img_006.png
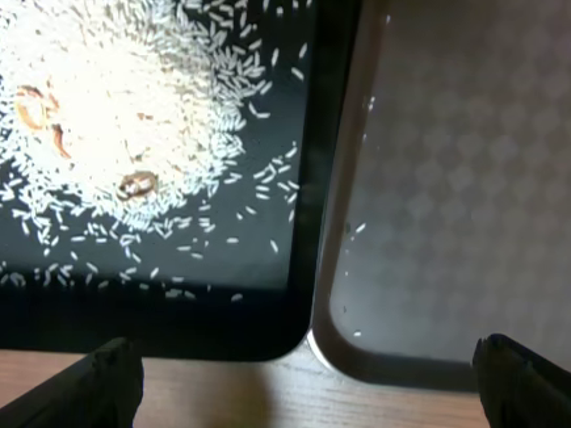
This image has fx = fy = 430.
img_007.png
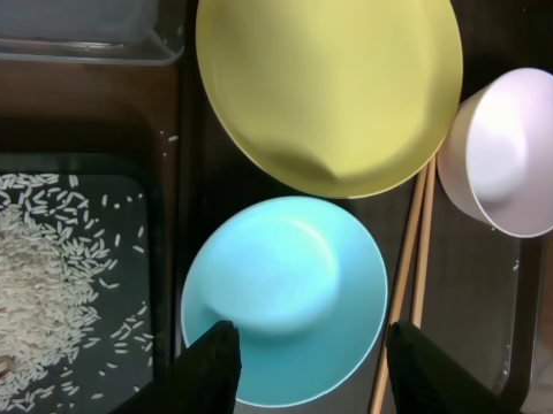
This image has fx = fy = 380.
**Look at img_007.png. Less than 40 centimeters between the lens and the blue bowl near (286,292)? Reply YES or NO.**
YES

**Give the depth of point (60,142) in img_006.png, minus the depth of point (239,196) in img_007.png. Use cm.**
-3.9

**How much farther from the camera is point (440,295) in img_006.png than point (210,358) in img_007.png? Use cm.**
16.4

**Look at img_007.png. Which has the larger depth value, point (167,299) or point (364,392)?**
point (364,392)

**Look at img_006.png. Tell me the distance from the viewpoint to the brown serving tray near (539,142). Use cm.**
21.0

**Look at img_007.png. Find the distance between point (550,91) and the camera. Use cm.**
25.5

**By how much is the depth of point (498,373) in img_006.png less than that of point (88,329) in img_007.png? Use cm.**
14.2

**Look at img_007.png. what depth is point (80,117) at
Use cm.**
22.0

